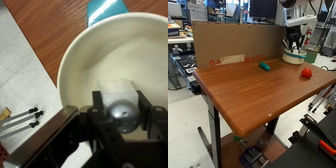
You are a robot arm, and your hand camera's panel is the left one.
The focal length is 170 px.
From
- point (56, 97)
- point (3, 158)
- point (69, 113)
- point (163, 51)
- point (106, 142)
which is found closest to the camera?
point (106, 142)

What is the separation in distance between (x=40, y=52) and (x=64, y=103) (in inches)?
3.54

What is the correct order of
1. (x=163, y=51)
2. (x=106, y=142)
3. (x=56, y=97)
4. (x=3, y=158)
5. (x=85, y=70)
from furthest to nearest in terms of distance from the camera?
(x=3, y=158), (x=56, y=97), (x=85, y=70), (x=163, y=51), (x=106, y=142)

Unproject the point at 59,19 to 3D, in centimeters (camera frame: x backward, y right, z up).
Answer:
(-21.4, -3.1, 8.1)

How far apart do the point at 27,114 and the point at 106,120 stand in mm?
1050

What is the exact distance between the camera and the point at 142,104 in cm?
14.4

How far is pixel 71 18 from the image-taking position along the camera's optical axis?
8.23 inches

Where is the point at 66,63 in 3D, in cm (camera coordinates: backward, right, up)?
(-16.7, -1.7, 2.0)

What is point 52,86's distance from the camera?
3.495ft

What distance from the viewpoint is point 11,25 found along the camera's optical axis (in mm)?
1078

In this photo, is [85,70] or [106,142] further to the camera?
[85,70]

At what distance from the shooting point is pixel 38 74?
1080 millimetres

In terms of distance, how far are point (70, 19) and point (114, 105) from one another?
0.414ft

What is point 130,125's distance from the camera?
13.8 centimetres

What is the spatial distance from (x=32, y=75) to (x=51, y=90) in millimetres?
155

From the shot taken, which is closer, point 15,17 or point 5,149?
point 15,17

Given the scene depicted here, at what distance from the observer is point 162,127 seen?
0.328ft

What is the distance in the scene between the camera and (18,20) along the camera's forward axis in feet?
0.762

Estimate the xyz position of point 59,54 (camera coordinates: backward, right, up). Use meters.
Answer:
(-0.224, -0.032, 0.039)

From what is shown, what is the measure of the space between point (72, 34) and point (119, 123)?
127 mm

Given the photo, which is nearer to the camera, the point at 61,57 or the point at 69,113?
the point at 69,113

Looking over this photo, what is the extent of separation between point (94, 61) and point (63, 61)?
0.168ft

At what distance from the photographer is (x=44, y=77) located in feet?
3.516
